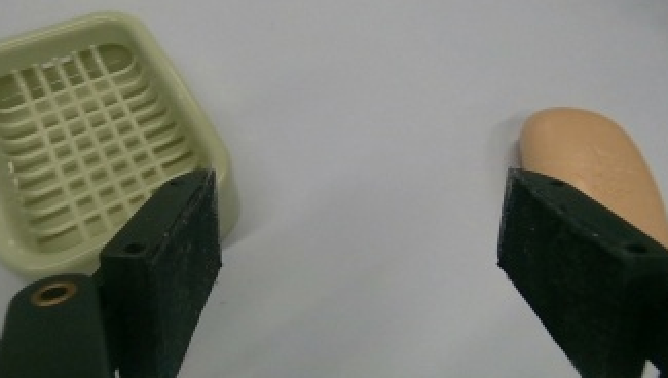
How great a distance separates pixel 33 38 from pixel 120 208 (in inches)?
3.69

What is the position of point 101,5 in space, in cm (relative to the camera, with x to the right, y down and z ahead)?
(-13.8, -11.0, 25.2)

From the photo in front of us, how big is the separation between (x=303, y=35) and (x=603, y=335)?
0.23m

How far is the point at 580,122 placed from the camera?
0.702 feet

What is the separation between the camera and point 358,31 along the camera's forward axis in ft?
0.87

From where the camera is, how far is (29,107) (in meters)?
0.19

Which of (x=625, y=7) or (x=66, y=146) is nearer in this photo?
(x=66, y=146)

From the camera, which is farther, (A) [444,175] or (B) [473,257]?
(A) [444,175]

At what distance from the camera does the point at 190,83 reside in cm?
22.8

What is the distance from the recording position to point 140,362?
7.0 cm

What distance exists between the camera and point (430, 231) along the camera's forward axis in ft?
0.65

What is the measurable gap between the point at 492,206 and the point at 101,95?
0.610 feet

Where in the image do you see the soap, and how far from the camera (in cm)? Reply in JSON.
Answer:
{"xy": [603, 167], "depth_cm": 19.7}

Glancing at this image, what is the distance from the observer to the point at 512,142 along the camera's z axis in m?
0.23

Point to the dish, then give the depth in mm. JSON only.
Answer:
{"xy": [77, 132], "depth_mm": 187}

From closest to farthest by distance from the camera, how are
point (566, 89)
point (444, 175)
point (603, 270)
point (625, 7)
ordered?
point (603, 270) < point (444, 175) < point (566, 89) < point (625, 7)

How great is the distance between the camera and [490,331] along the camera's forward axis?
7.00 inches

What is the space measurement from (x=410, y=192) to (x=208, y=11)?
164mm

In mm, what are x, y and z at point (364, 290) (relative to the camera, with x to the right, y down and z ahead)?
(12, 40, 180)
